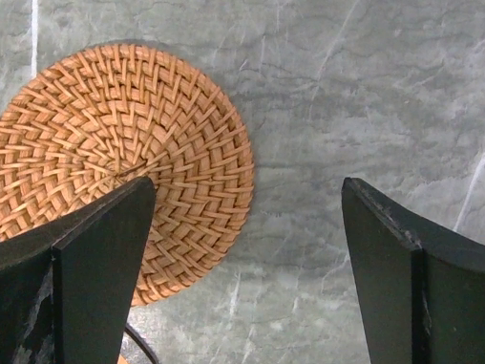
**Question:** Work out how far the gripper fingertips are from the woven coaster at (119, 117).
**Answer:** 2.1 in

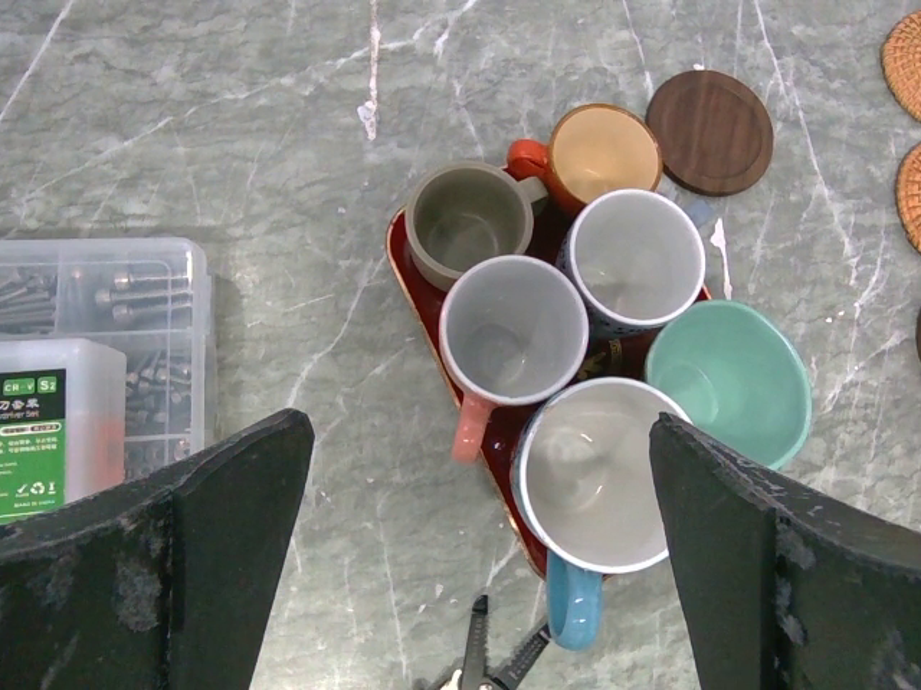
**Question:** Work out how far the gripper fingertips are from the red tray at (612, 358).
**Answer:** 9.4 in

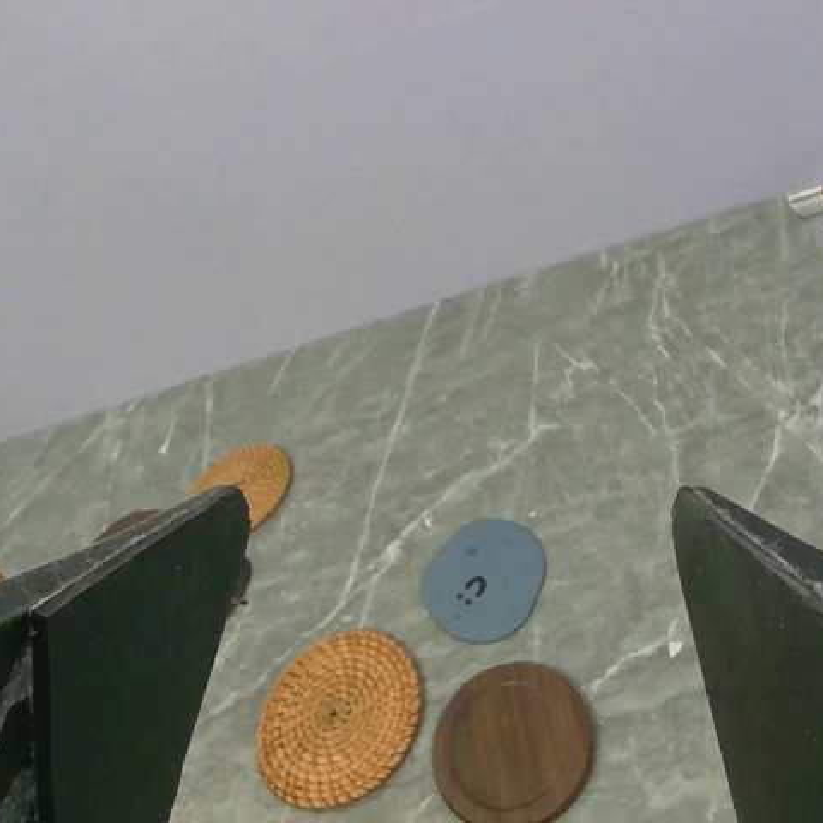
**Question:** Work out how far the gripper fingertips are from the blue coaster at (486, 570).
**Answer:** 13.7 in

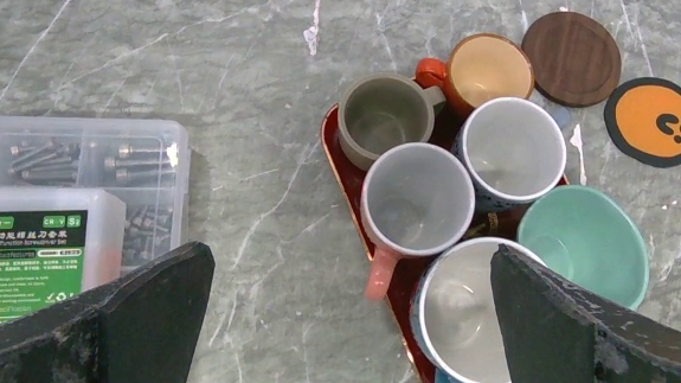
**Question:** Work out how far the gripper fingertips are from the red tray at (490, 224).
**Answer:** 10.7 in

